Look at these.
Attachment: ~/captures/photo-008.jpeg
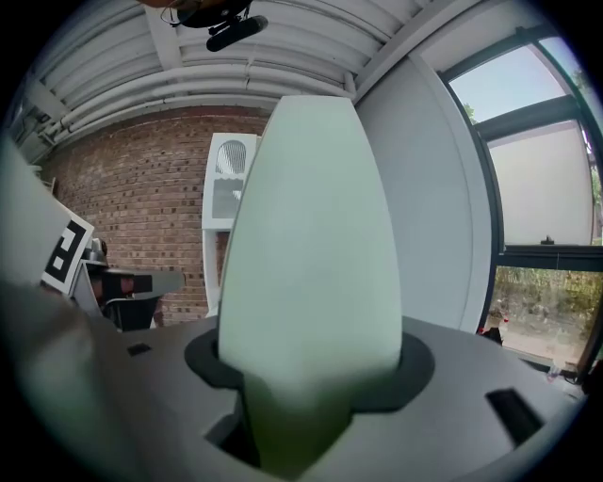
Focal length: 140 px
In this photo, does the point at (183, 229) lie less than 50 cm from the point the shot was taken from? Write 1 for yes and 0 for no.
0

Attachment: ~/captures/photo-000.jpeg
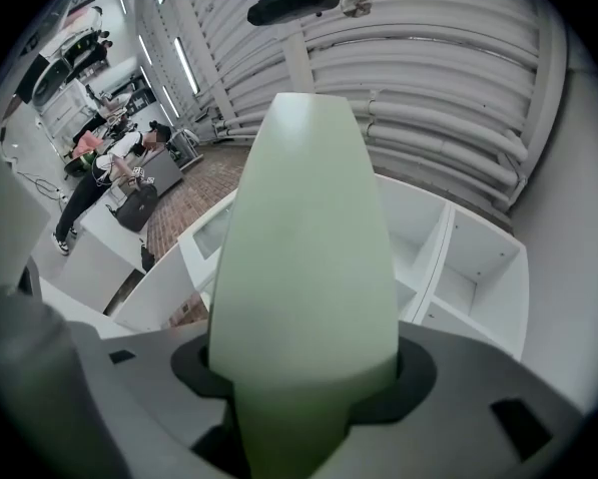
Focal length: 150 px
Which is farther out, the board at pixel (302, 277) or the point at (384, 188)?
The point at (384, 188).

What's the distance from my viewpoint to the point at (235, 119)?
188.6 cm.

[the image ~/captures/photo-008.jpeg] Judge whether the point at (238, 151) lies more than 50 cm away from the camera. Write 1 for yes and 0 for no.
1

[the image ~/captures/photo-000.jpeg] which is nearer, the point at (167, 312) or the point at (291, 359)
The point at (291, 359).

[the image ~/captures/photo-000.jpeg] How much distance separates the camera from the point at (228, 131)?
210.0 cm.

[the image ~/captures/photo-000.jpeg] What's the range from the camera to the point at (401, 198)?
45.5 cm.

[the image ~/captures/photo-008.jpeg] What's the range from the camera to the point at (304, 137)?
7.8 cm.

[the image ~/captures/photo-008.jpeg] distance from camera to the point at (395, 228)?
94.7 cm.

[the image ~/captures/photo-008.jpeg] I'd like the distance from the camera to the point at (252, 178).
6.9 cm.

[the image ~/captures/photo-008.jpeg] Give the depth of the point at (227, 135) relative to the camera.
74.7 cm.

